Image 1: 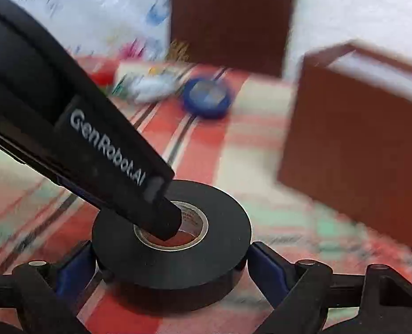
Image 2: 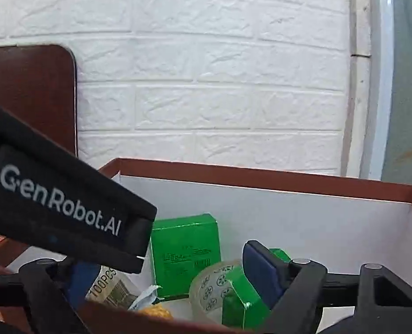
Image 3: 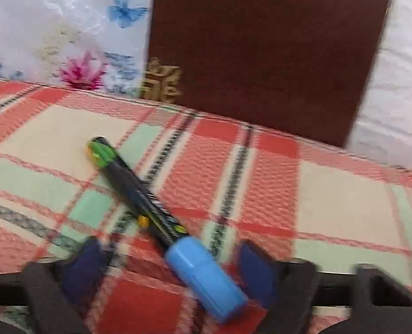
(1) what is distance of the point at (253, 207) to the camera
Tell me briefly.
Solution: Maybe 19.4 cm.
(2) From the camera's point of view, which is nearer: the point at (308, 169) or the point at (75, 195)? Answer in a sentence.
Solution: The point at (75, 195) is the nearer one.
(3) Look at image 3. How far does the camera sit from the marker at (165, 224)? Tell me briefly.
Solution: Maybe 15.6 cm.
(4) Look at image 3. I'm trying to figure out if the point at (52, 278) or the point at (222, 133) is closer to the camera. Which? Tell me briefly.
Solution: Should be the point at (52, 278).
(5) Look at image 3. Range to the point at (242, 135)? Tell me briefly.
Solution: 26.0 cm, roughly.
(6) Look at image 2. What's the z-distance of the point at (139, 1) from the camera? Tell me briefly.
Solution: 44.8 cm from the camera.
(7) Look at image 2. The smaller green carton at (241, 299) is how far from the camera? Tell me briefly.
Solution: Maybe 18.4 cm.
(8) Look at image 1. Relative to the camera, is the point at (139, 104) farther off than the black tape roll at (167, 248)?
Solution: Yes
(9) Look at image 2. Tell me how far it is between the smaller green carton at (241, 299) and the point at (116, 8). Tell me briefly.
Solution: About 43.8 cm apart.
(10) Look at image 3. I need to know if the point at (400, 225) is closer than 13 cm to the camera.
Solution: No
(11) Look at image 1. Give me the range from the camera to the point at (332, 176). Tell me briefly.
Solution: Somewhere near 23.0 cm.
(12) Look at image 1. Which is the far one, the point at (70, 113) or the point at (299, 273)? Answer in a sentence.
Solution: The point at (299, 273), it's more distant.
